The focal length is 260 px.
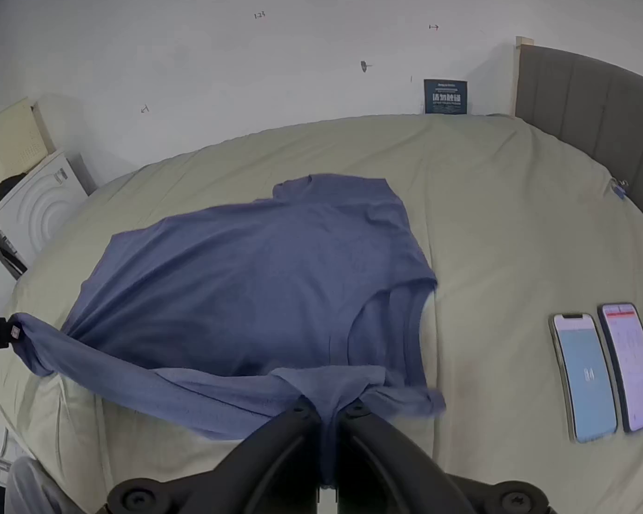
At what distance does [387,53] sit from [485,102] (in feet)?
1.42

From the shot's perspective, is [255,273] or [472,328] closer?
[472,328]

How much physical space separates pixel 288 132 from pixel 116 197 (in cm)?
70.8

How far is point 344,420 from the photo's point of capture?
7.8 cm

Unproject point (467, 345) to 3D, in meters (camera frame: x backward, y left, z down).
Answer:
(-0.227, -0.146, 0.086)

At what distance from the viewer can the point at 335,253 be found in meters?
0.34

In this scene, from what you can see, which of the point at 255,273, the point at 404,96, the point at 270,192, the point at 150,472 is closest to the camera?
the point at 150,472

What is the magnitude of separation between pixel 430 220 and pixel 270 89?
89.7 centimetres

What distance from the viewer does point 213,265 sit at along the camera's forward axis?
37.4 cm

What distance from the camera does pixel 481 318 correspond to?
243mm

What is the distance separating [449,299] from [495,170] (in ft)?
1.11

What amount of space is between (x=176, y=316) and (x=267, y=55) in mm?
987

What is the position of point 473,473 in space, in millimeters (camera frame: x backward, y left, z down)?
(-142, -125, 175)

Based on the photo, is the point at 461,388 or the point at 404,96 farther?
the point at 404,96

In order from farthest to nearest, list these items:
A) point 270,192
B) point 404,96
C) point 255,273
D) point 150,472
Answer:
point 404,96, point 270,192, point 255,273, point 150,472

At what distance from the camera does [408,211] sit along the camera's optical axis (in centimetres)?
38.7

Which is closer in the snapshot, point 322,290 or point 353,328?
point 353,328

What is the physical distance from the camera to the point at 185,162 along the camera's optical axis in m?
0.86

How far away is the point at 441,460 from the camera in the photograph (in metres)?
0.16

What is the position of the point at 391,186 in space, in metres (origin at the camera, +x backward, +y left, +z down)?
(-0.442, -0.120, -0.125)

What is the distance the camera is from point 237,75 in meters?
0.87

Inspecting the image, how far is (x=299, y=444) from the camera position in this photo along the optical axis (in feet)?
0.23

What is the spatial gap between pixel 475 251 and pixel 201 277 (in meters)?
0.38
